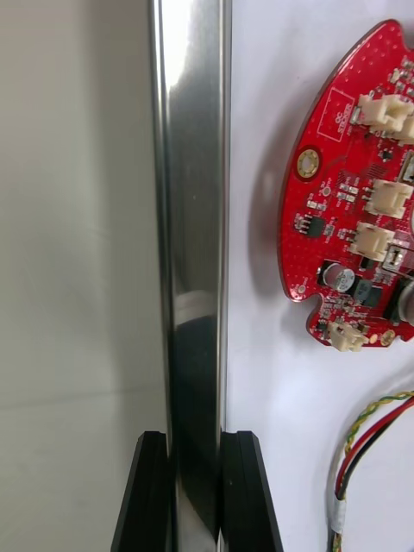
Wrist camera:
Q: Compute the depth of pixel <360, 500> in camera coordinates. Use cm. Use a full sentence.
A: Pixel <360, 500> lies at roughly 16.9 centimetres from the camera.
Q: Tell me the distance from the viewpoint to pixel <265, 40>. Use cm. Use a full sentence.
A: Pixel <265, 40> sits 9.1 centimetres from the camera.
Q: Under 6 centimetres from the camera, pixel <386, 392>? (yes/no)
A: no
